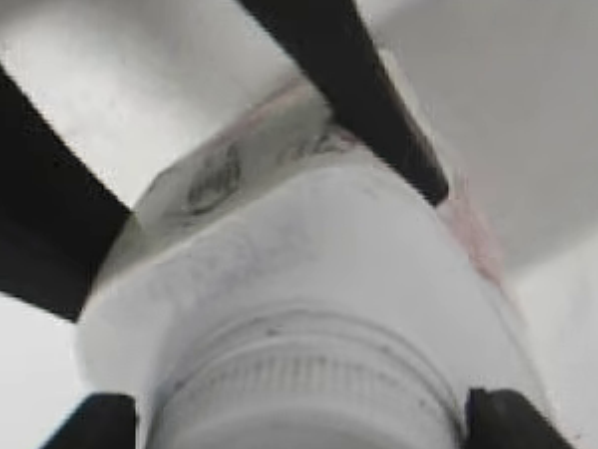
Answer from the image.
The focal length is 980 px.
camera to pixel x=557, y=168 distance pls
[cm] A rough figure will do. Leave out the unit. 22
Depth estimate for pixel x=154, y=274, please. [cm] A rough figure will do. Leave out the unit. 13
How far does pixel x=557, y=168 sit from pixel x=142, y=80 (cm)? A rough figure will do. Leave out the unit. 9
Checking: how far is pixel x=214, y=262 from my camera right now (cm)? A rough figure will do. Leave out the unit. 13
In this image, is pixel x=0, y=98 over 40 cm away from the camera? no
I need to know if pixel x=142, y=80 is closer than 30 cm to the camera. yes
